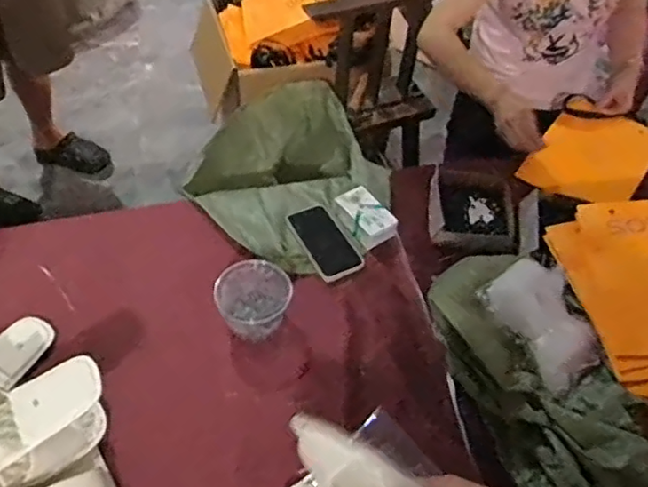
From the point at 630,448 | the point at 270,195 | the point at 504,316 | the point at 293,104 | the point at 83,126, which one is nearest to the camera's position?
the point at 630,448

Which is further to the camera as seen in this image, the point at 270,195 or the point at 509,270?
the point at 270,195

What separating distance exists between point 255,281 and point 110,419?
292 mm

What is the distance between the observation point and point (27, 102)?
2.038m

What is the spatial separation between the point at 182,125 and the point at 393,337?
157.9 cm

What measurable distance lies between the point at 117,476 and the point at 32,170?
181.8 cm

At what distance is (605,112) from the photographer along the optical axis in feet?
4.404

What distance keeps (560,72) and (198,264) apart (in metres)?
1.074

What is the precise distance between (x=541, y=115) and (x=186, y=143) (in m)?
1.350

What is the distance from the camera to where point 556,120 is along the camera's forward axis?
53.52 inches

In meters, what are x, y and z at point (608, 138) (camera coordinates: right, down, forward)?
(0.634, -0.234, 1.321)

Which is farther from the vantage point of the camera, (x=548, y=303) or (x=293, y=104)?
(x=293, y=104)

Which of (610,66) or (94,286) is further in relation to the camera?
(610,66)

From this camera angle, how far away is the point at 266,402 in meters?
0.889

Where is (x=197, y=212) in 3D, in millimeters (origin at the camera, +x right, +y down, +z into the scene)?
(-237, -57, 1113)

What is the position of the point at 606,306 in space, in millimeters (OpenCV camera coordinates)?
(423, 94, 888)

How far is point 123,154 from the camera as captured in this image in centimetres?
239.6

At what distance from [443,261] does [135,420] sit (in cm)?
58.0

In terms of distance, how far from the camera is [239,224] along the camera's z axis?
1.094 meters

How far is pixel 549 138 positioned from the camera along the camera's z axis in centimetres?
135.9

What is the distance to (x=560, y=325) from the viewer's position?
0.852 m

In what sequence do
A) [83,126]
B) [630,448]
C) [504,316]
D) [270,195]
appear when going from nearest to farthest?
[630,448]
[504,316]
[270,195]
[83,126]

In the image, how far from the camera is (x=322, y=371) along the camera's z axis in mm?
927
